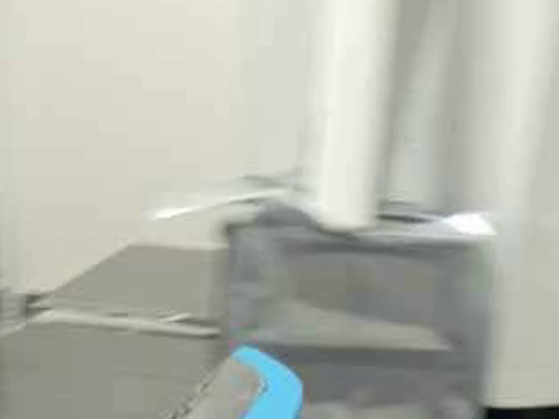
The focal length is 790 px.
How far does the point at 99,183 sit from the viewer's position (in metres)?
1.071

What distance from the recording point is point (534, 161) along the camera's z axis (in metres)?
0.289

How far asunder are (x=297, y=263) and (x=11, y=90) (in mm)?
899

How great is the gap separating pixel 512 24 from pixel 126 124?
81.1cm

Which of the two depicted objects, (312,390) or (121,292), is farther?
(121,292)

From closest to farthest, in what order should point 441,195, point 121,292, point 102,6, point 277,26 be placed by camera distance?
point 441,195 → point 277,26 → point 121,292 → point 102,6

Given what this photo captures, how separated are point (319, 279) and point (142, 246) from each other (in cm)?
52.3

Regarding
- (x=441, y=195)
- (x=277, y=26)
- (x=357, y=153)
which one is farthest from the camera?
(x=277, y=26)

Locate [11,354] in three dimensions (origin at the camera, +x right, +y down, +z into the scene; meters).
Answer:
(-0.149, 0.081, 0.440)

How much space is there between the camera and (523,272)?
0.965ft

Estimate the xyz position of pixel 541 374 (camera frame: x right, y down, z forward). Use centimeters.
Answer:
(10.2, 6.4, 30.4)

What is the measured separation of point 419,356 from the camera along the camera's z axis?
0.898ft

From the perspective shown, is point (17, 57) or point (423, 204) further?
point (17, 57)

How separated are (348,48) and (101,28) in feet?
2.745

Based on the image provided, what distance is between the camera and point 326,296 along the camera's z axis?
26.7cm

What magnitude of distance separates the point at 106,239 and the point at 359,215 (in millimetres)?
859

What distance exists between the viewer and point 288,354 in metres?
0.268

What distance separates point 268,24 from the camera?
0.515 meters

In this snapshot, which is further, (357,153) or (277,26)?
(277,26)

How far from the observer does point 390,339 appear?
0.272 metres

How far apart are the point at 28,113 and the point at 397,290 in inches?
35.53

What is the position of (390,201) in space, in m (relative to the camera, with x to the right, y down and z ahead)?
(0.049, -0.003, 0.349)

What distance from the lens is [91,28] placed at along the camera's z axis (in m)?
1.050
